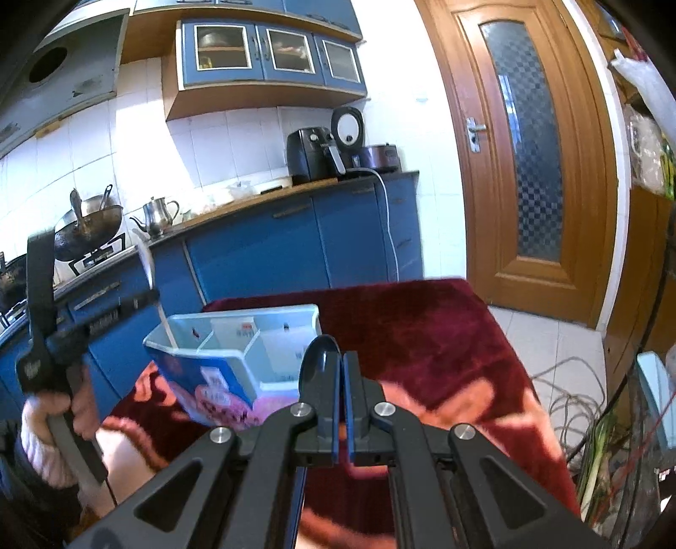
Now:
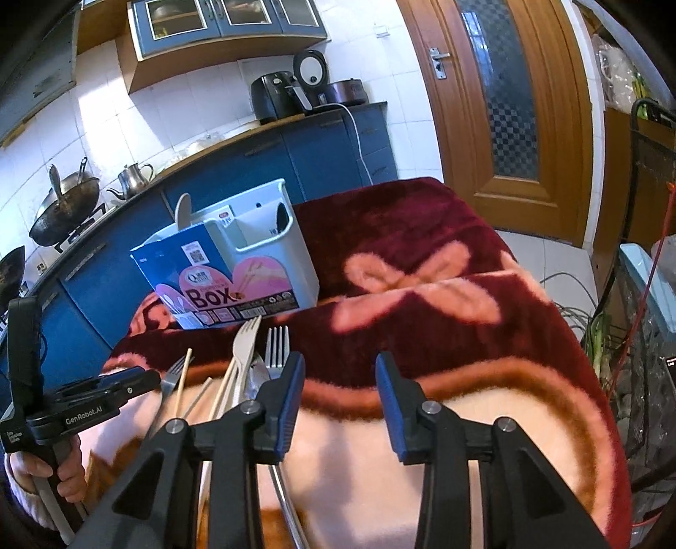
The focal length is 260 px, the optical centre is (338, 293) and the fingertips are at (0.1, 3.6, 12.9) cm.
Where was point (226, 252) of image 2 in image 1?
[247, 385]
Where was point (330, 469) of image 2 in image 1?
out of view
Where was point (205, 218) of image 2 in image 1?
[227, 331]
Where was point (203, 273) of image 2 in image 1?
[221, 395]
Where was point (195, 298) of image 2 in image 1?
[210, 409]
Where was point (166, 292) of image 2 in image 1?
[178, 390]
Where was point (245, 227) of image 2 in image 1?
[270, 345]
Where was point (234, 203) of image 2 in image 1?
[259, 318]
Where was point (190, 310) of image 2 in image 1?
[202, 413]
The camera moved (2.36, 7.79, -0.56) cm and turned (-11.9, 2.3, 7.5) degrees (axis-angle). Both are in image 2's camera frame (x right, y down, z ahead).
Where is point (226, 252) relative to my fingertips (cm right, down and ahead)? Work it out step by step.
Match in image 1: (247, 385)
Lens distortion: too large to triangulate
Depth ≈ 20.6 cm
Right of the camera ≈ -9.6 cm
Down from the camera ≈ -3.5 cm
From the fingertips = (right, down, depth) − fingertips = (-9.6, -3.5, 20.6) − (0.1, 3.6, 12.9) = (-9.7, -7.1, 7.7) cm
Between the fingers? no
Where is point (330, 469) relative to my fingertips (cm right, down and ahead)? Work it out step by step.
Match in image 1: out of view, so can't triangulate
Depth ≈ 12.5 cm
Right of the camera ≈ -0.5 cm
Down from the camera ≈ 10.2 cm
From the fingertips = (right, down, depth) − fingertips = (-0.5, 10.2, 12.5) − (0.1, 3.6, 12.9) = (-0.6, 6.6, -0.4) cm
Between the fingers? no
